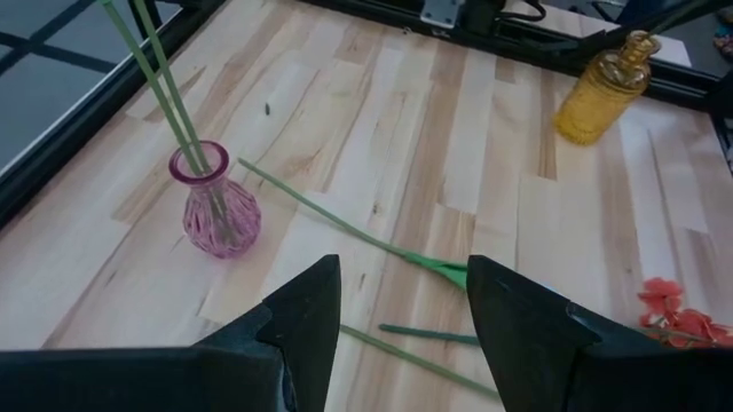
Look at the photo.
- distance camera to the yellow vase at pixel 612,84 (millimeters): 401
- true distance the yellow vase at pixel 612,84 to the green stem at pixel 352,332 (millimeters): 380
- breadth of the yellow vase at pixel 612,84 (millimeters): 61
